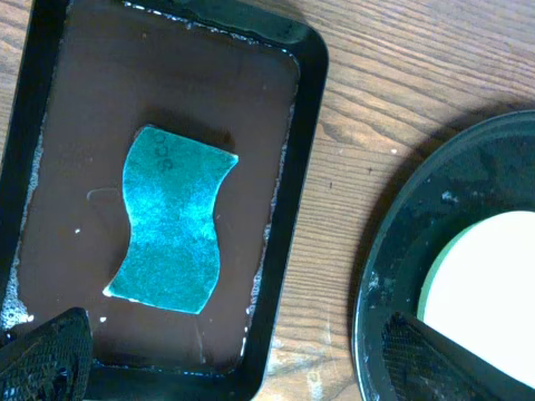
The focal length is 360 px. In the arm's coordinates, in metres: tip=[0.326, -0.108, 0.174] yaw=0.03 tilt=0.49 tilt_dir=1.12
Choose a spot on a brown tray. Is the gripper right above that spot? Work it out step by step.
Brown tray: at (212, 111)
Spot straight below the gripper: (179, 242)
Gap right in the image: about 0.025 m
Gap up in the image: about 0.095 m
Image right, in the arm's axes = (cos(yaw), sin(yaw)) = (cos(0.03), sin(0.03)) = (1.000, 0.030)
Image up, in the arm's axes = (-sin(yaw), cos(yaw)) = (-0.030, 1.000)
Move = gap right * image right + gap up * image up = 0.025 * (1.000, 0.030) + 0.095 * (-0.030, 1.000) = (0.022, 0.096) m
Goal = tip + move = (0.326, -0.108) + (0.022, 0.096) = (0.348, -0.012) m
Distance to move = sqrt(0.022^2 + 0.096^2) = 0.098 m
Lined up (within 0.02 m)? 0.098 >= 0.02, so no
